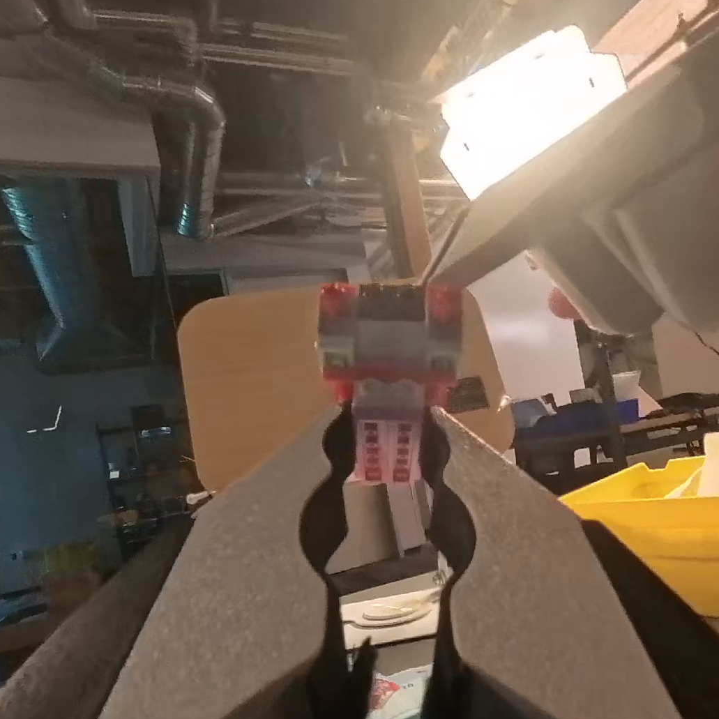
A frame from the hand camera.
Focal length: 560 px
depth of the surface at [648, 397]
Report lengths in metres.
2.720 m
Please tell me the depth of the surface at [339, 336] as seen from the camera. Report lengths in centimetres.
12.6 cm
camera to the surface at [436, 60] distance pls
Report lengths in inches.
134.9 in
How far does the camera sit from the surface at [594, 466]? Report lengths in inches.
123.6 in
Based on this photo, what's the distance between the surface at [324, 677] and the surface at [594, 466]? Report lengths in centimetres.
342.5 cm
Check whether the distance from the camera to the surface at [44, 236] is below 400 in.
Yes
